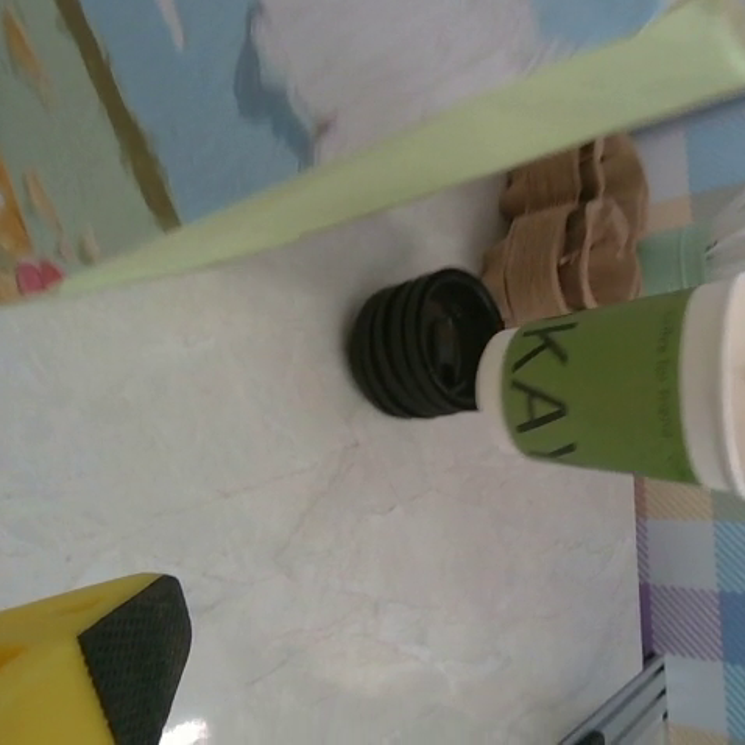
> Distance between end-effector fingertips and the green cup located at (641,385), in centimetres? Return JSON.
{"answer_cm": 14.9}
